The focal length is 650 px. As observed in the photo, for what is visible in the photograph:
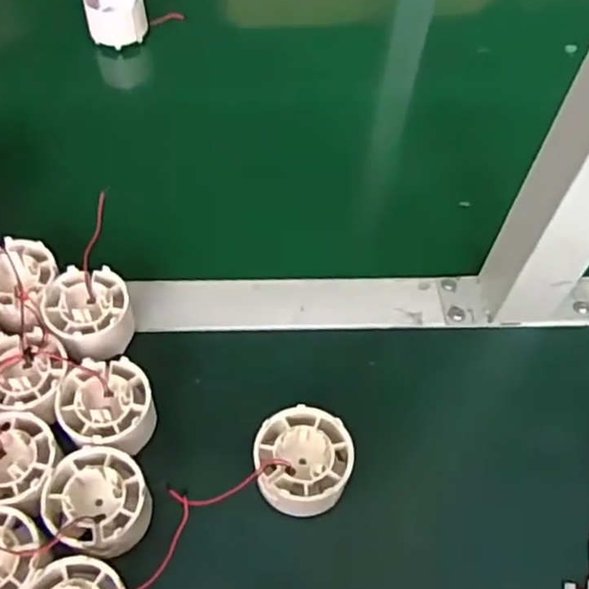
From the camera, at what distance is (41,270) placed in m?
0.404

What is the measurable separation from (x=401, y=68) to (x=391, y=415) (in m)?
0.552

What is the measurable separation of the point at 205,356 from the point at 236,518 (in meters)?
0.111

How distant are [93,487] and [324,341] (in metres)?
0.166

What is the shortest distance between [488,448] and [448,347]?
6.9 centimetres

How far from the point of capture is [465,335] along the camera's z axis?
43.4 cm

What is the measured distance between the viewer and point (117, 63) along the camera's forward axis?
2.028ft

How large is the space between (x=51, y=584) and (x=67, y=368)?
4.67 inches

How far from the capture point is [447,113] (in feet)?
2.943

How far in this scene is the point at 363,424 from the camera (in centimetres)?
40.1

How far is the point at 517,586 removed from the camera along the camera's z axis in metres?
0.371

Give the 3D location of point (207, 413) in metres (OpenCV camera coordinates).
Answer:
(-0.054, 0.074, 0.389)

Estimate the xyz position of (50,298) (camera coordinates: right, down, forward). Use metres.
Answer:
(-0.150, 0.004, 0.392)

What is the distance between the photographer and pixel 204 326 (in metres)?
0.433

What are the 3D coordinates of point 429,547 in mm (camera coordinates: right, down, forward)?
(80, 152, 378)

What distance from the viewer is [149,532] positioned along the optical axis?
0.339m

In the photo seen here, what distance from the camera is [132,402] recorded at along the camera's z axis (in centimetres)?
35.5

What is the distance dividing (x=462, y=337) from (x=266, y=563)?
19.3 centimetres
